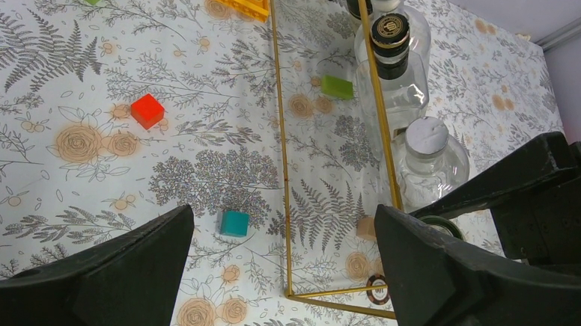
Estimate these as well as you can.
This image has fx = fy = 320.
If a vertical line swept across the image from left to right, which would it hit last: the red cube at 147,111 or the green cube at 337,87?
=> The green cube
To have a horizontal scan of the image reach the teal cube at 233,223 only after the green cube at 337,87, should it begin at the left or right edge?
=> Right
Which side of the photo, bottom or top, should a crop start from so that the teal cube at 233,223 disappears before the red cube at 147,111?
=> Bottom
